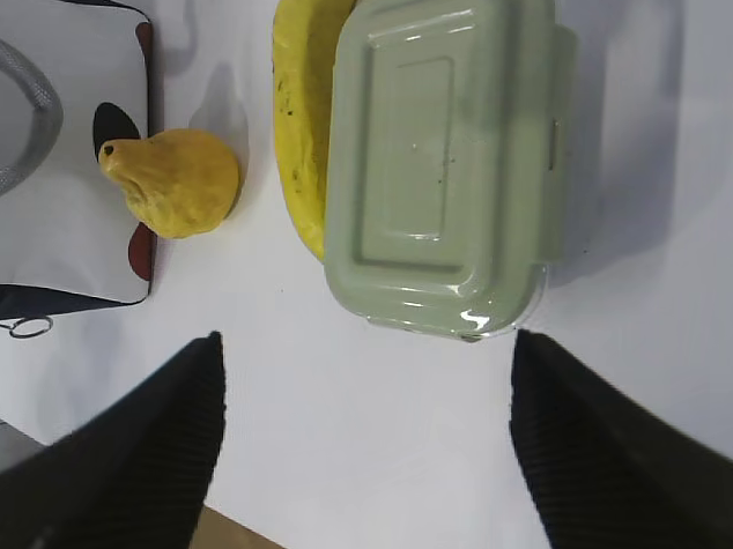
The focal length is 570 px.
**At what distance from the camera does pixel (108, 466) appear? Answer in centimetres.**
7.4 centimetres

**At what distance from the camera does pixel (461, 450) appear? Answer in centimetres.**
28.2 centimetres

**At what distance from the camera does pixel (325, 316) appear? Answer in centimetres.**
33.8 centimetres

**At what distance from the camera does pixel (199, 134) appear? Answer in centimetres.**
36.3 centimetres

**At what distance from the camera does pixel (67, 486) appear? Answer in centimetres.**
6.9 centimetres

**At what distance from the camera does pixel (109, 30) appear? Answer in centimetres.**
43.0 centimetres

**Distance of pixel (642, 477) from the lens? Answer in centimetres.**
7.1 centimetres

**How much is the distance from pixel (199, 134) to pixel (108, 466)? Answer in centimetres.**
31.9 centimetres

